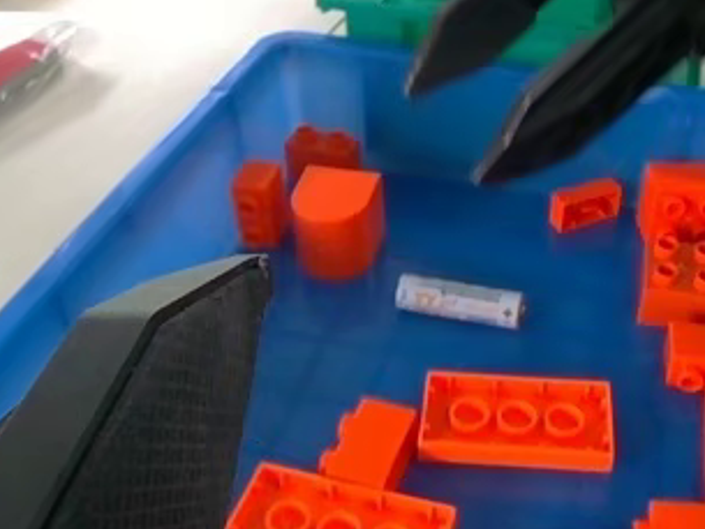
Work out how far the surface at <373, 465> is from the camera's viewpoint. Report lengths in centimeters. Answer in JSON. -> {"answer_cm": 27.3}
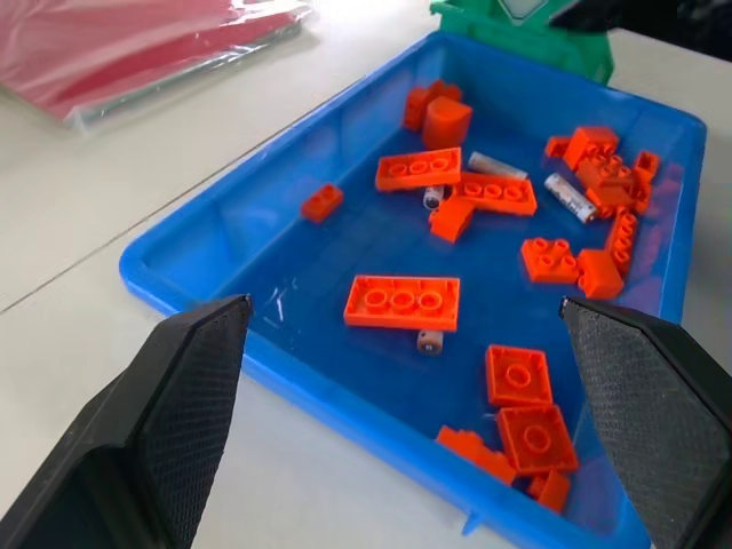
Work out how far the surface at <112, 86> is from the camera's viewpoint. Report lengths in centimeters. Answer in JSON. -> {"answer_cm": 36.2}
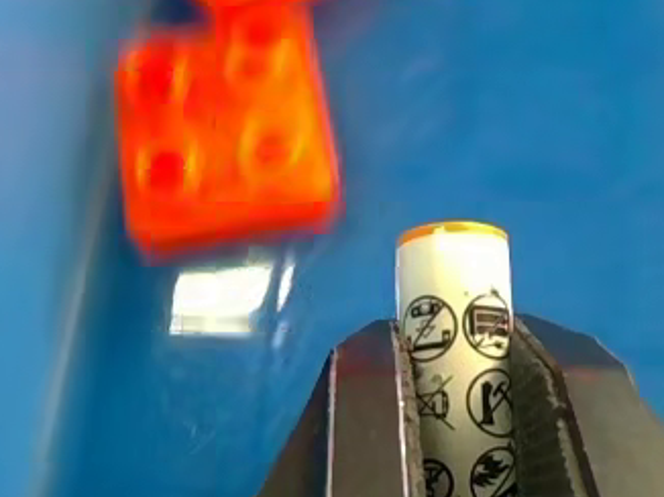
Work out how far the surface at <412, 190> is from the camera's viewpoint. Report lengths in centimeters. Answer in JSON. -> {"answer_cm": 14.3}
